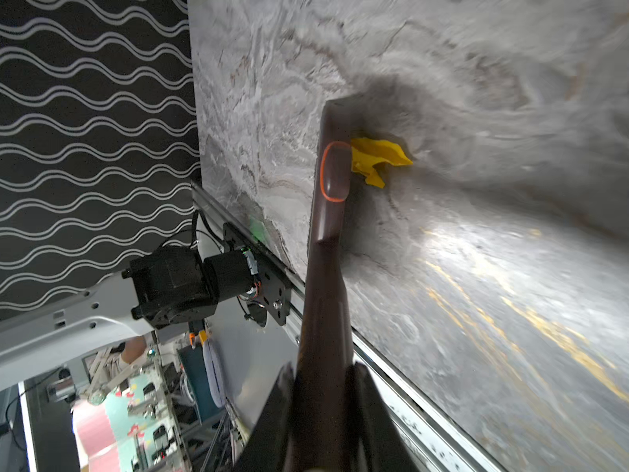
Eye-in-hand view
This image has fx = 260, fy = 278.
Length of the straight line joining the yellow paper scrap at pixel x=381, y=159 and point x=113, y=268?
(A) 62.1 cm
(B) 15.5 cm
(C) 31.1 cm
(A) 62.1 cm
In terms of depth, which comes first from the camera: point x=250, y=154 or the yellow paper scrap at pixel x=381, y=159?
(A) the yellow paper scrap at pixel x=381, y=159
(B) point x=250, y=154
(A) the yellow paper scrap at pixel x=381, y=159
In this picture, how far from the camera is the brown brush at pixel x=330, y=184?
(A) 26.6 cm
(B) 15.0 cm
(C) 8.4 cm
(B) 15.0 cm
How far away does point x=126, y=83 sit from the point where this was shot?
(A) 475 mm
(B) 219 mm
(A) 475 mm
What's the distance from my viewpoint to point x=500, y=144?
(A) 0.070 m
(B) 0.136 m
(B) 0.136 m
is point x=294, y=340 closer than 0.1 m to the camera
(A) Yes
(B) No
(B) No
